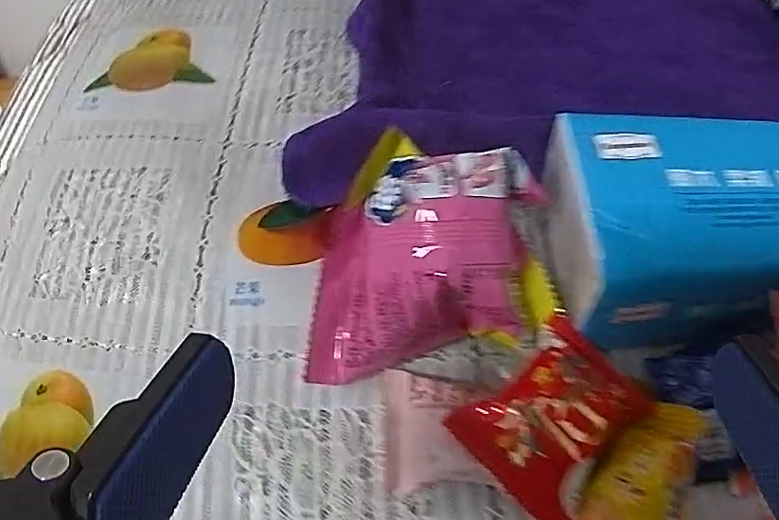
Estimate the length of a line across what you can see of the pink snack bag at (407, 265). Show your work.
Physical size ~ 7.3 cm
Opposite edges: (325, 255), (518, 279)
Apparent size = sqrt((518 - 325)**2 + (279 - 255)**2) = 194 px
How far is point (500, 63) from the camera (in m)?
0.350
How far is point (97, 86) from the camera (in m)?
0.307
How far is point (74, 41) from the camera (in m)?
0.339
